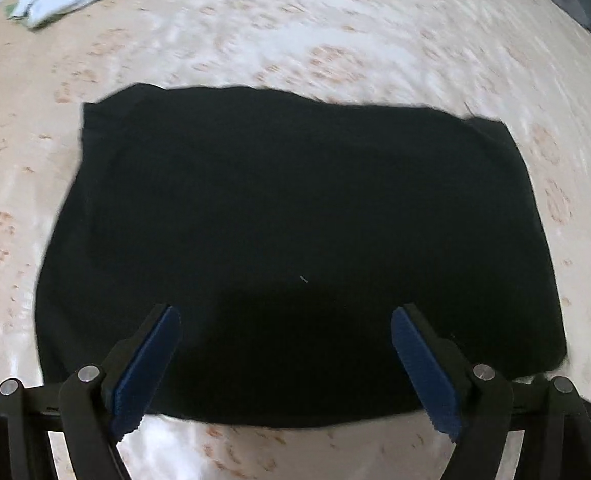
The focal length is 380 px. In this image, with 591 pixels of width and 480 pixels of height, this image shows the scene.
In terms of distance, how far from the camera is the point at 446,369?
0.245ft

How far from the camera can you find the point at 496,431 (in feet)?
0.171

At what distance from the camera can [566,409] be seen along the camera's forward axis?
0.055 metres

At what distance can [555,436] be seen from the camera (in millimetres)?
49
